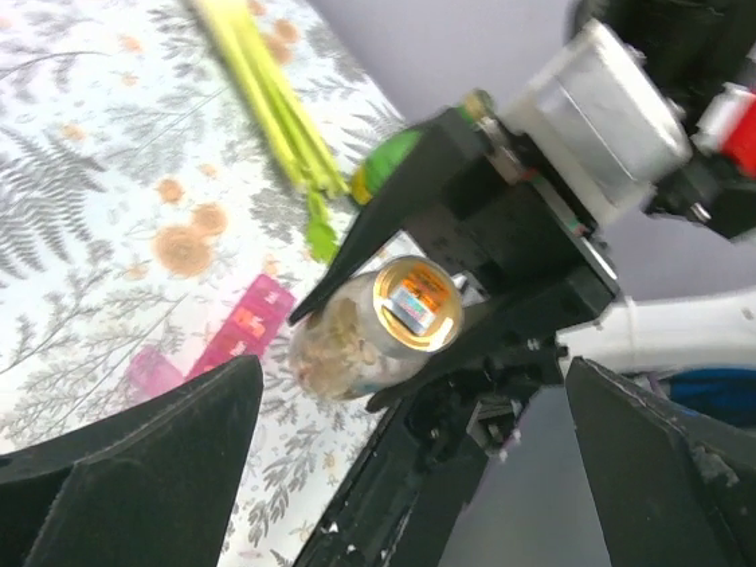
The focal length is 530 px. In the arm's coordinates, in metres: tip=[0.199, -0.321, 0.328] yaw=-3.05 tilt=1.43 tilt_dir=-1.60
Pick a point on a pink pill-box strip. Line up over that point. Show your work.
Pink pill-box strip: at (249, 331)
Spot straight below the gripper: (119, 496)
Gap right in the image ≈ 0.057 m
Gap up in the image ≈ 0.132 m
Image right, in the arm's axes = (cos(yaw), sin(yaw)) = (cos(-3.05), sin(-3.05)) = (-0.996, -0.091)
Image up, in the arm's axes = (-sin(yaw), cos(yaw)) = (0.091, -0.996)
Move = gap right × image right + gap up × image up = 0.057 × (-0.996, -0.091) + 0.132 × (0.091, -0.996) = (-0.045, -0.137) m
New position = tip + move = (0.199, -0.321) + (-0.045, -0.137) = (0.154, -0.458) m
Distance to move = √((-0.045)² + (-0.137)²) = 0.144 m
Already lined up (within 0.02 m)? 0.144 ≥ 0.02, so no
